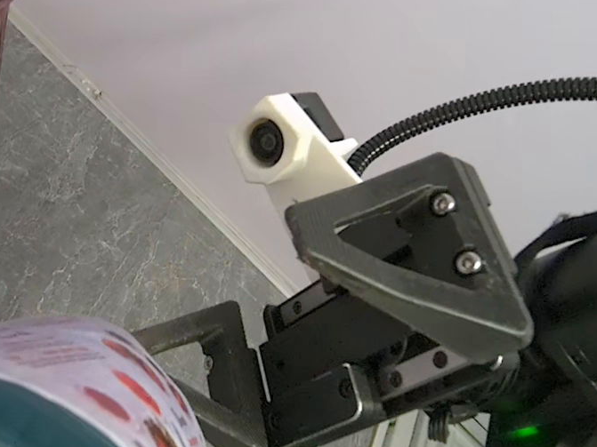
Judging by eye, point 100,254 is 0.553m from the camera.
Between point 82,15 and point 168,64, the distance is 0.118m.
In the real scene, point 436,67 and point 100,254 are separated by 0.355m, point to point.
Comparing point 318,267 with point 329,176, the nearer to the camera is point 318,267.
